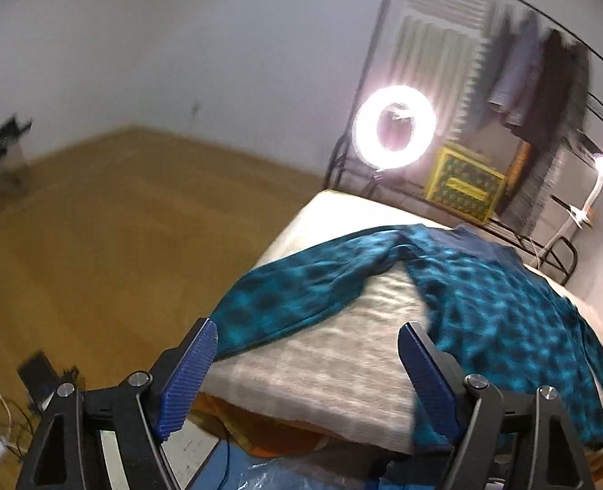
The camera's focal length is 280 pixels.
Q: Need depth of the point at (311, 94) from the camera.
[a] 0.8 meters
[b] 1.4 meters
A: [b] 1.4 meters
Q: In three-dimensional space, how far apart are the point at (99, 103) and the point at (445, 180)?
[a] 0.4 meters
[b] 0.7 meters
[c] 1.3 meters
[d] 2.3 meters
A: [d] 2.3 meters
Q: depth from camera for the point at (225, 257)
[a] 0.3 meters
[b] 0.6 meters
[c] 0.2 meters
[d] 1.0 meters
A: [d] 1.0 meters
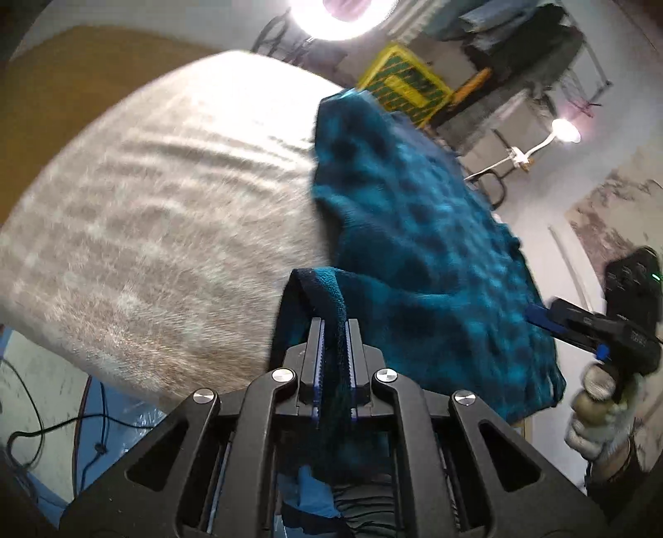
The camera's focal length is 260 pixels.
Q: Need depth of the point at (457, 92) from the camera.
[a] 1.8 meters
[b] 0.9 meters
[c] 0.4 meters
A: [b] 0.9 meters
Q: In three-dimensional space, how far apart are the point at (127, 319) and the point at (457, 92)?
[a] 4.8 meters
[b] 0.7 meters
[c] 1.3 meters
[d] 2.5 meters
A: [c] 1.3 meters
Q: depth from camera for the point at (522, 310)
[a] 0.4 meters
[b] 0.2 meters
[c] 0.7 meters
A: [a] 0.4 meters
